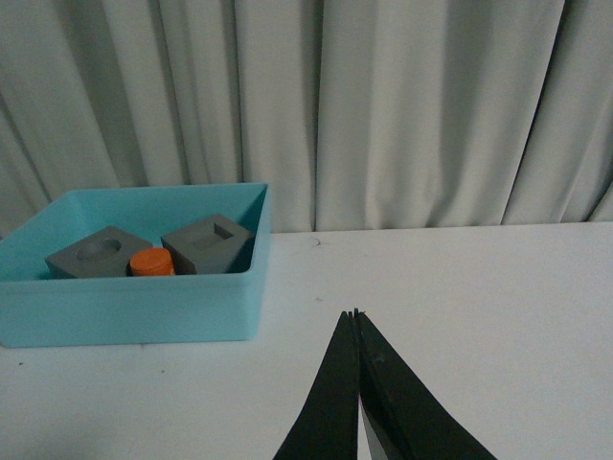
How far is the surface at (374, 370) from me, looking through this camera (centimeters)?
roughly 7.6 cm
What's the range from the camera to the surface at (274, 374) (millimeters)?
roughly 404 mm
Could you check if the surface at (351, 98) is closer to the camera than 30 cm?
no
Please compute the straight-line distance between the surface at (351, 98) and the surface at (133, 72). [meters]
roughly 0.287 m
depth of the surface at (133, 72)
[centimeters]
roughly 49.1 cm
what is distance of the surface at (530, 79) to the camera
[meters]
roughly 0.495 m
